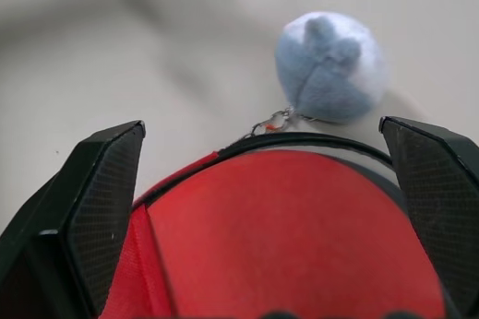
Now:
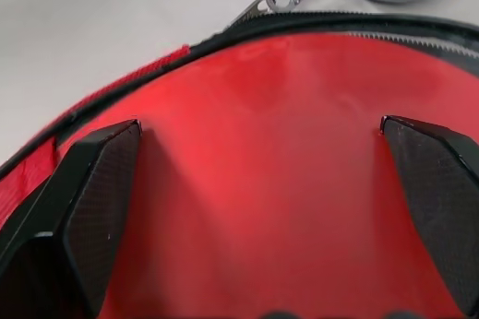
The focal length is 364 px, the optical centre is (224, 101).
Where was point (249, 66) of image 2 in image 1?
[245, 169]
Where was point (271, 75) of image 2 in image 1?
[257, 175]
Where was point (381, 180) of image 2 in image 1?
[309, 238]
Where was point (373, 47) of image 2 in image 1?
[313, 163]
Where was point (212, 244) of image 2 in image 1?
[222, 265]
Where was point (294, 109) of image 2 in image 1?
[268, 196]
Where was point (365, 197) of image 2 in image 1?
[300, 247]
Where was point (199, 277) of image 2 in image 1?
[215, 281]
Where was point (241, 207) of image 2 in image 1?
[237, 248]
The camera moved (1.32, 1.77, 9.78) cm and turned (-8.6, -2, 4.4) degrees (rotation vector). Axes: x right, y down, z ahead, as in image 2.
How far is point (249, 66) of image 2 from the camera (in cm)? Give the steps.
Same point in image 1: (245, 169)
Lens distortion: small
Without the rotation = (245, 169) rotated by (8.6, 2, -4.4) degrees = (260, 111)
Disparity in y = 111 - 66 = 45 px
Pixels from centre = 111 - 101 = 10 px
Depth = (focal length * move down - pixels from centre * move ahead) / disparity = (364 * 1.77 - 10 * 9.78) / 45 = (644.28 - 97.8) / 45 = 546.48 / 45 = 12.1 cm
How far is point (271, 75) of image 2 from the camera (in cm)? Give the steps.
Same point in image 1: (257, 175)
Lens distortion: small
Without the rotation = (257, 175) rotated by (8.6, 2, -4.4) degrees = (273, 116)
Disparity in y = 116 - 75 = 41 px
Pixels from centre = 116 - 101 = 15 px
Depth = (focal length * move down - pixels from centre * move ahead) / disparity = (364 * 1.77 - 15 * 9.78) / 41 = (644.28 - 146.7) / 41 = 497.58 / 41 = 12.1 cm
